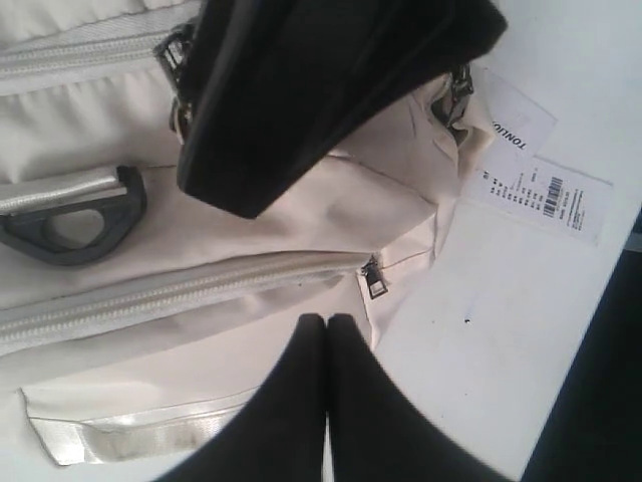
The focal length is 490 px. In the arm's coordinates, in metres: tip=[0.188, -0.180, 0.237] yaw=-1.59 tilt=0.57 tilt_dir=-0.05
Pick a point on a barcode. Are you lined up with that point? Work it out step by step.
Barcode: at (556, 183)
Spot straight below the gripper: (314, 334)
Offset right in the image ~ 0.177 m
Offset up in the image ~ 0.109 m
Image right, in the arm's axes = (cos(yaw), sin(yaw)) = (cos(-1.59), sin(-1.59)) = (-0.019, -1.000)
Image up, in the arm's axes = (-sin(yaw), cos(yaw)) = (1.000, -0.019)
Move = offset right * image right + offset up * image up = 0.177 * (-0.019, -1.000) + 0.109 * (1.000, -0.019) = (0.106, -0.179) m
New position = tip + move = (0.188, -0.180) + (0.106, -0.179) = (0.294, -0.359) m
Length of the move = sqrt(0.106**2 + (-0.179)**2) = 0.208 m
Lined up (within 0.02 m)? 0.208 >= 0.02, so no
